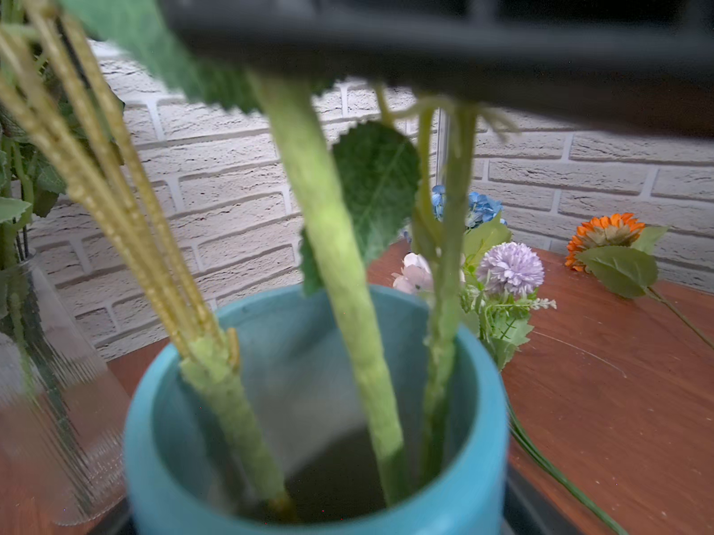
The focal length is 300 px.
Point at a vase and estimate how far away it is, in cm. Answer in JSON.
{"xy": [50, 400], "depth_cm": 22.0}
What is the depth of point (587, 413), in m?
0.289
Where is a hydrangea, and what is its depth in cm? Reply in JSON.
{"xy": [511, 272], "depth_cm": 34.3}
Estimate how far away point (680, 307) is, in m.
0.415
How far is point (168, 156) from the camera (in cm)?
42.1
